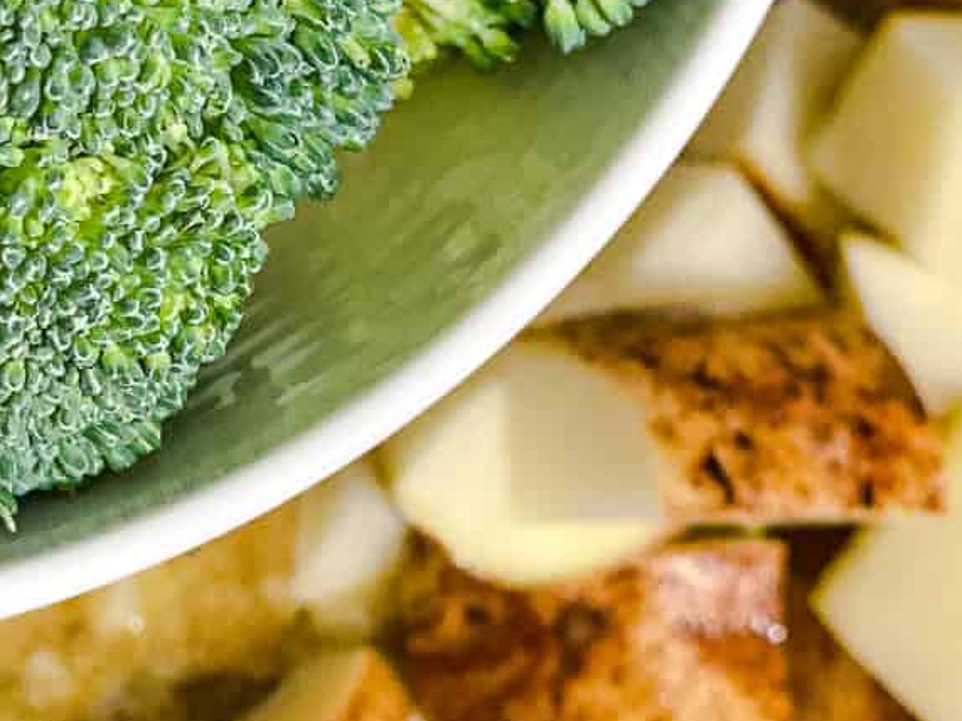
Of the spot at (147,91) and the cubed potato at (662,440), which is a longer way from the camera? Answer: cubed potato at (662,440)
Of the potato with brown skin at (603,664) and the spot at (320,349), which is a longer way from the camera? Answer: potato with brown skin at (603,664)
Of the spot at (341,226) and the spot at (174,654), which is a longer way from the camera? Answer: spot at (174,654)
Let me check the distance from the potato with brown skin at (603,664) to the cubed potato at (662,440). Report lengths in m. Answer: 0.02
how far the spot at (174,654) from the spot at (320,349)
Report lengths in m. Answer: 0.06
